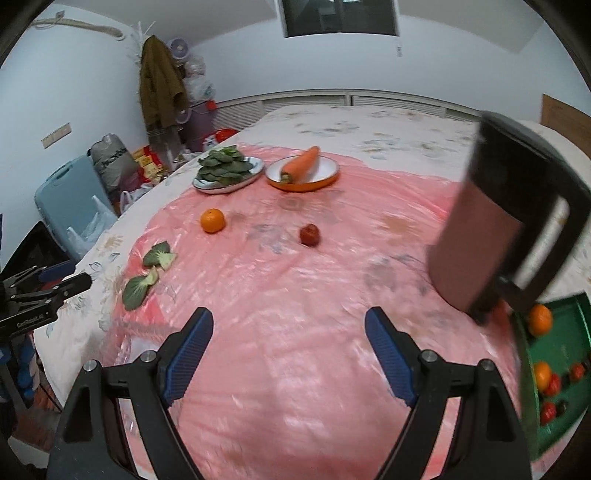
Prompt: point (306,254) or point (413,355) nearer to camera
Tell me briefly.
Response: Of the two, point (306,254) and point (413,355), the one nearest the camera is point (413,355).

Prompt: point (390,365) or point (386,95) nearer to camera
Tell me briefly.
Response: Of the two, point (390,365) and point (386,95), the one nearest the camera is point (390,365).

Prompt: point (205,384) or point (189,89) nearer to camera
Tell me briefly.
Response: Of the two, point (205,384) and point (189,89), the one nearest the camera is point (205,384).

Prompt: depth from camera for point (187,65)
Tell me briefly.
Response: Point (187,65) lies at roughly 1439 millimeters from the camera.

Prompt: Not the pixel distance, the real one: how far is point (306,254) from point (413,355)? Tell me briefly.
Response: The distance of point (306,254) from point (413,355) is about 260 millimeters.

